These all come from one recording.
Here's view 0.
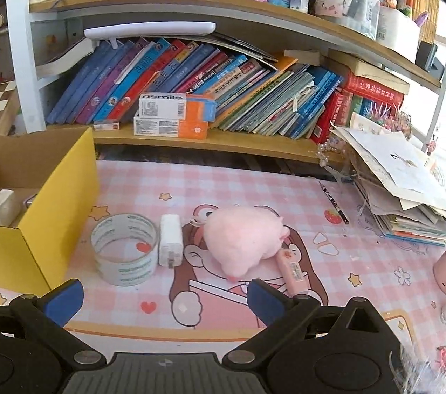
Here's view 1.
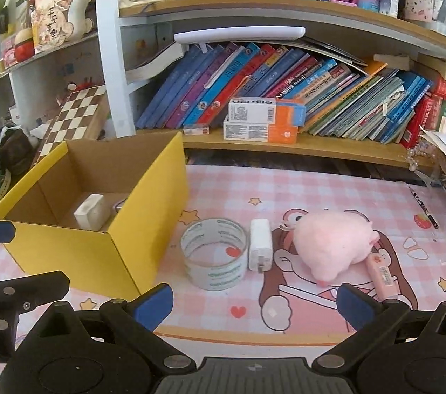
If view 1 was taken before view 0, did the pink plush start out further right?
yes

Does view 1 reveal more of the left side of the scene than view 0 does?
yes

